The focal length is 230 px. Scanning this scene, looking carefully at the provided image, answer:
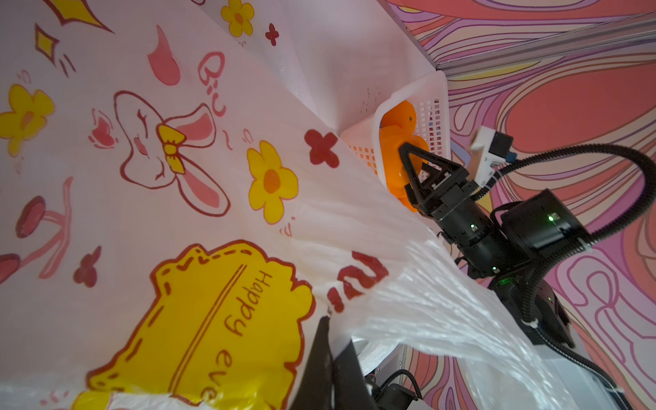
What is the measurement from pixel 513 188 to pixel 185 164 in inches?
27.58

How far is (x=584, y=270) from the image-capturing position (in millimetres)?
487

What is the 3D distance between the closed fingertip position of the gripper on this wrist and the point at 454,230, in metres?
0.274

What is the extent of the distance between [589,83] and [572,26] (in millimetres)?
120

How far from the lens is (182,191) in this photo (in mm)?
181

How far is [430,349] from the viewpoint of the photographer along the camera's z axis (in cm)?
11.2

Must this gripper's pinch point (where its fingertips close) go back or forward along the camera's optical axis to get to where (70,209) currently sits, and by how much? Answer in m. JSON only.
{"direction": "forward", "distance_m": 0.047}

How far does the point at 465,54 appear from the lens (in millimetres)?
627

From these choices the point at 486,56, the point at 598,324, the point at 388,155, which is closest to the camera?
the point at 388,155

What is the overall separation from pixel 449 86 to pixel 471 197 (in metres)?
0.535

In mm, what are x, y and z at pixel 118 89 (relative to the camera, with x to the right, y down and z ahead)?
(-150, -75, 162)

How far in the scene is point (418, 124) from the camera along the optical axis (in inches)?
20.06

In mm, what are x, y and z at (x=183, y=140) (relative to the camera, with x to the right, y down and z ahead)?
(-118, -46, 185)

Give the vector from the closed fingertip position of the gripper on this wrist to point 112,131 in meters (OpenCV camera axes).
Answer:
(-0.152, -0.096, 0.065)

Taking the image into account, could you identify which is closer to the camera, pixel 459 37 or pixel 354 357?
pixel 354 357

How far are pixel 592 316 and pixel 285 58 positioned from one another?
0.745 metres

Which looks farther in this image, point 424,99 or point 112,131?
point 424,99

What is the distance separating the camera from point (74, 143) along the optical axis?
14.8 cm

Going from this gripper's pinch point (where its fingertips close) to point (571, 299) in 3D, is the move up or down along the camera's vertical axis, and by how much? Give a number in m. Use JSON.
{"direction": "down", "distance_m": 0.150}

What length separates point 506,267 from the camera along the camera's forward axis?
0.990 feet

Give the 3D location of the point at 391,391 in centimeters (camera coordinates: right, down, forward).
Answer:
(12.3, 35.1, 45.2)

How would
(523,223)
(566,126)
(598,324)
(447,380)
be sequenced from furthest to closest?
(447,380), (566,126), (598,324), (523,223)

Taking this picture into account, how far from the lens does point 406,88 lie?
1.128 feet

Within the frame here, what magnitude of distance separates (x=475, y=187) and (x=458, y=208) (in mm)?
31

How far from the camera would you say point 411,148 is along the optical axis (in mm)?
330

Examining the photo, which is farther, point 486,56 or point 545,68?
point 486,56

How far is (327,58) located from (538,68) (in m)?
0.556
